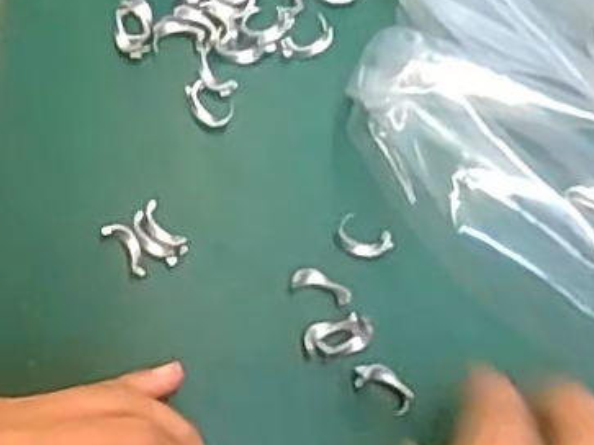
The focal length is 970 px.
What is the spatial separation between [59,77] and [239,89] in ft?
0.207

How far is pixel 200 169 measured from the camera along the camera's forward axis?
0.329 meters

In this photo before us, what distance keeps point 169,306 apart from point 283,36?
0.339 ft

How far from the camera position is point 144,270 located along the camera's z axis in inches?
12.51

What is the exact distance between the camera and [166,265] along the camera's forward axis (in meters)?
0.320

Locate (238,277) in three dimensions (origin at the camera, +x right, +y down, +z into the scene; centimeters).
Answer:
(-2.0, 1.8, 32.3)

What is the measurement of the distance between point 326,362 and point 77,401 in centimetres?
8.4

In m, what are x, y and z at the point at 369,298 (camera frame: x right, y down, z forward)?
(0.022, 0.024, 0.324)

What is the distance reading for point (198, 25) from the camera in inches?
13.26

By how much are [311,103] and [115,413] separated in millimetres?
128

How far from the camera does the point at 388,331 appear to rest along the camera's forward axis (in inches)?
12.68

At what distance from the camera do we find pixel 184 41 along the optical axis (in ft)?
1.106

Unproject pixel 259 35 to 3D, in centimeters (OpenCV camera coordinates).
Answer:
(-1.3, -6.6, 34.1)

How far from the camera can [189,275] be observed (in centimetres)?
32.2

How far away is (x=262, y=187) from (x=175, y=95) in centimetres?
4.4

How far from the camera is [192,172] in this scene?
0.328 metres

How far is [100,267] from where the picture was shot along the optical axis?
31.6 centimetres

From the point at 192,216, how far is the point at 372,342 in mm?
71
